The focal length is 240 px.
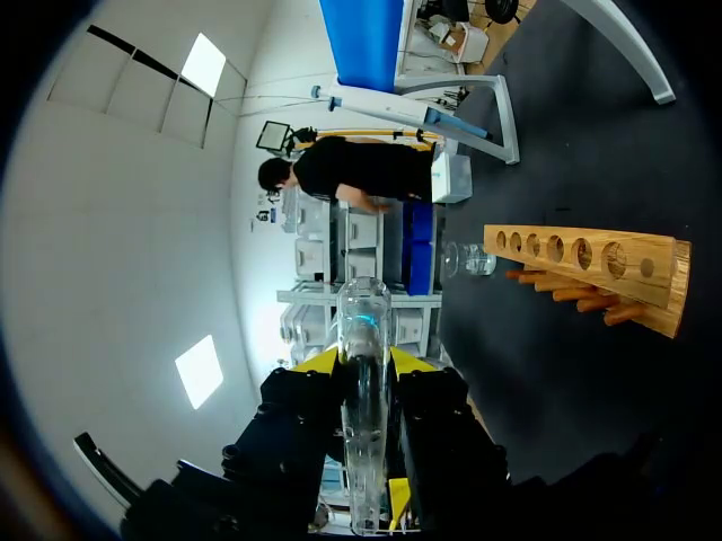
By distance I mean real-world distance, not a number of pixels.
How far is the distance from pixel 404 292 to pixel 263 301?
1608 mm

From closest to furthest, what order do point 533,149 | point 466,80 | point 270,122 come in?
point 533,149
point 466,80
point 270,122

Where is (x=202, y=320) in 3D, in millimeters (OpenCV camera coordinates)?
(-1635, 574, 1925)

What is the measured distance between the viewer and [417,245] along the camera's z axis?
176.8 cm

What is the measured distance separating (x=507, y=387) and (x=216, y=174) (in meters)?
2.75

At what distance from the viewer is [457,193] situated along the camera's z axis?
1.616 feet

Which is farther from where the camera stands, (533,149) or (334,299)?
(334,299)

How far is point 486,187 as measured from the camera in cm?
41.4

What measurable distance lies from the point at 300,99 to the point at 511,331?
285.3cm

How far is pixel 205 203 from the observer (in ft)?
6.33

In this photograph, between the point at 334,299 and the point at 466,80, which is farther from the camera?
the point at 334,299

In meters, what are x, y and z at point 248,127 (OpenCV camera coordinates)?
(-1.379, -1.596, 2.224)

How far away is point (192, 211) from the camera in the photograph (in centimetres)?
174.0

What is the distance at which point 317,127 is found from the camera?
2.21 m

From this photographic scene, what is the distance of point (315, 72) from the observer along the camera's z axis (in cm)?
209.7

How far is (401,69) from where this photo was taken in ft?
5.66

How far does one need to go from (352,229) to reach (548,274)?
160.2cm
